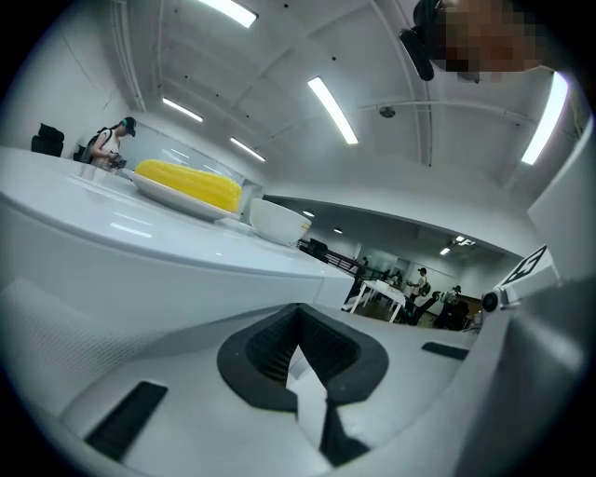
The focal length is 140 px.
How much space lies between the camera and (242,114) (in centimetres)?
320.3

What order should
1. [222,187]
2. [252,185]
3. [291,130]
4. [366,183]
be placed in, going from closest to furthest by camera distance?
[222,187] < [366,183] < [291,130] < [252,185]

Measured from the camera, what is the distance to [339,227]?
4.762m

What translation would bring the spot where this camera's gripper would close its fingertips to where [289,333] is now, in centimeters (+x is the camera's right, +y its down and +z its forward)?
(-1.4, 1.9, -1.8)

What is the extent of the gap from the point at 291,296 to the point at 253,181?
19.009 ft

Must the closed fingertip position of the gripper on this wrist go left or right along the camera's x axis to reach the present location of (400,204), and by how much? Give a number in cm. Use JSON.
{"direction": "right", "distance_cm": 204.5}

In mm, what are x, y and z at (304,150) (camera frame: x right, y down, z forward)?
(224, -2713, 4000)

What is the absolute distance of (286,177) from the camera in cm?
473.1

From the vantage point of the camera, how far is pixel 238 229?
0.179 meters

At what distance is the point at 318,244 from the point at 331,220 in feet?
10.433

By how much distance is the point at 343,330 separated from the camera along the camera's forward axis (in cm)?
7.1

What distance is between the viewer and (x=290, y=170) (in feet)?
15.288

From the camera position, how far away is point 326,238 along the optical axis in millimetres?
4941

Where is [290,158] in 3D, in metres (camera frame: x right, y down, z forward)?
(-0.285, -2.882, 4.791)

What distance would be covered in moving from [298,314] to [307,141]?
4.458 metres

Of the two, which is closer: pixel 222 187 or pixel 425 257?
pixel 222 187

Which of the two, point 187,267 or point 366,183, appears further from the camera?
point 366,183

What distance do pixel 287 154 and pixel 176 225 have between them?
5365 millimetres

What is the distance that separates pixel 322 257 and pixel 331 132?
3020 mm

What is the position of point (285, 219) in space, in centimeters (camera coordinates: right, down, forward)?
(-1.6, -2.3, 18.2)

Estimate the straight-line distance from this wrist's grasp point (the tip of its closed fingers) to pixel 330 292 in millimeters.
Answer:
43

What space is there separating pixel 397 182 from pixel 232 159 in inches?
200.12

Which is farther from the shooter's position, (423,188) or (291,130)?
(291,130)

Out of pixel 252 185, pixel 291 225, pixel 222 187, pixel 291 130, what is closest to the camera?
pixel 222 187

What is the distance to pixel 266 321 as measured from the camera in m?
0.080

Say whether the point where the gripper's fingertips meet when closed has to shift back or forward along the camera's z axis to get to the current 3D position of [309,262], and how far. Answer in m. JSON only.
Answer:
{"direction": "forward", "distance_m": 0.047}

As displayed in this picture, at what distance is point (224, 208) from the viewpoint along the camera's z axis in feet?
0.519
